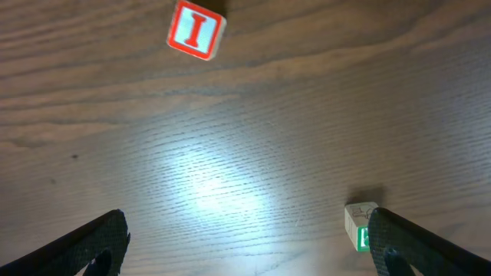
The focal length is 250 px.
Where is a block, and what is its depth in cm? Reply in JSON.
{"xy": [198, 24], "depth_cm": 15.9}
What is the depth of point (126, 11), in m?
0.18
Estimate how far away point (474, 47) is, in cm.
19.0
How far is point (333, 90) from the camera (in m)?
0.20
